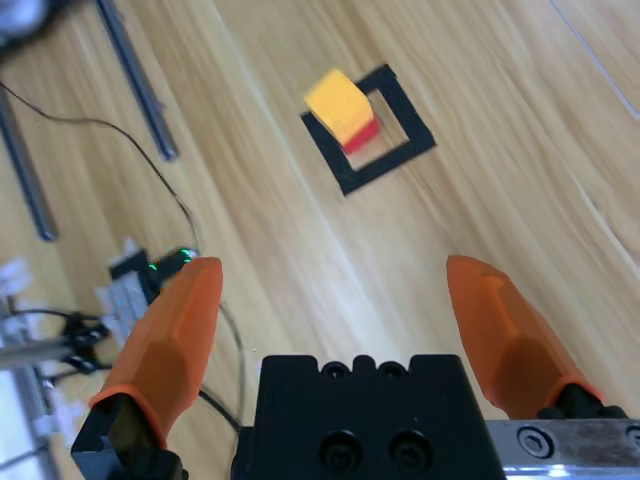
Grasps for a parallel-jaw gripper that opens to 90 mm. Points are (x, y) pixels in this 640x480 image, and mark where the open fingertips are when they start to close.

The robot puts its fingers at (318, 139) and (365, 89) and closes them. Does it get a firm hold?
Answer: Yes

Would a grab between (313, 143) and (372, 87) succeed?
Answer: Yes

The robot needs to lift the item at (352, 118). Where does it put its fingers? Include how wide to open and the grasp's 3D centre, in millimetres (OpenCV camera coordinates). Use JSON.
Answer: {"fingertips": [[317, 138], [366, 90]], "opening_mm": 61, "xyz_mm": [20, -120, 352]}

